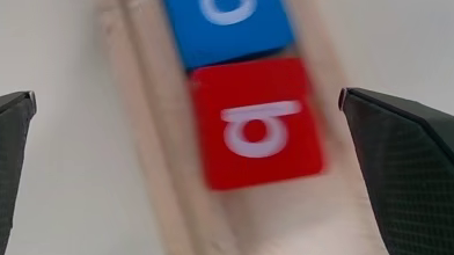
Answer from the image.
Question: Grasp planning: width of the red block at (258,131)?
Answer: Approx. 2.7 cm.

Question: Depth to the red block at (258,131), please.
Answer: Approx. 10.7 cm.

